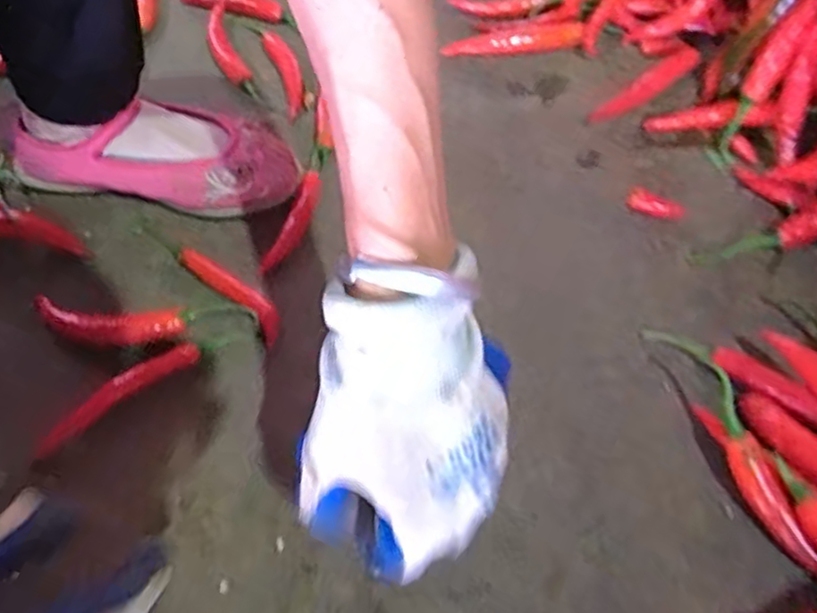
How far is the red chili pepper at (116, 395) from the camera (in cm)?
44.3
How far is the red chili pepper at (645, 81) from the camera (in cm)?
62.2
